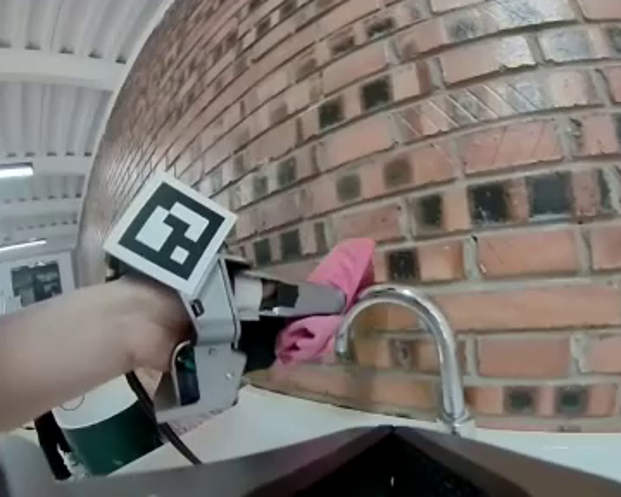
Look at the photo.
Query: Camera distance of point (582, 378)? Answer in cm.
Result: approx. 16.0 cm
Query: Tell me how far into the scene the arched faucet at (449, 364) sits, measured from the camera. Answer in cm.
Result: approx. 20.7 cm
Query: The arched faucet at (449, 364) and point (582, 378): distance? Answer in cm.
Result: approx. 17.2 cm
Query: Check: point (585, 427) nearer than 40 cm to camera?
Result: yes
